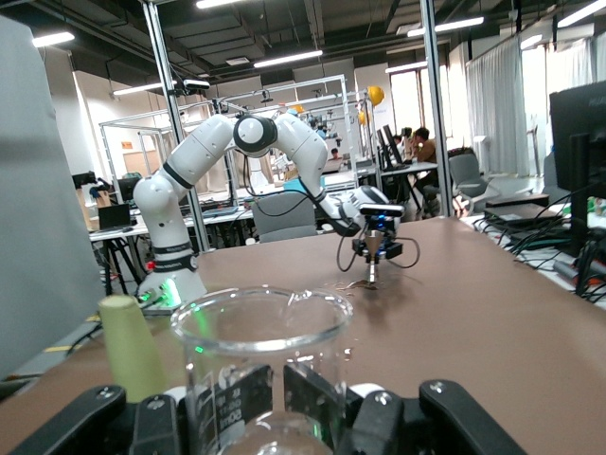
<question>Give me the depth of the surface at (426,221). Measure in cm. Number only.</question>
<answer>163.3</answer>
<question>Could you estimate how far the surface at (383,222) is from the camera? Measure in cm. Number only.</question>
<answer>103.2</answer>
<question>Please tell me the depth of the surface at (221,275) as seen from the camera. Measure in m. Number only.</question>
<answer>1.369</answer>
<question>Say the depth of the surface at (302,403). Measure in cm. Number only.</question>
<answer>9.5</answer>
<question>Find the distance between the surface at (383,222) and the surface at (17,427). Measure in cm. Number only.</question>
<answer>90.9</answer>
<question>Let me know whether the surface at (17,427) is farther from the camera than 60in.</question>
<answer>No.</answer>
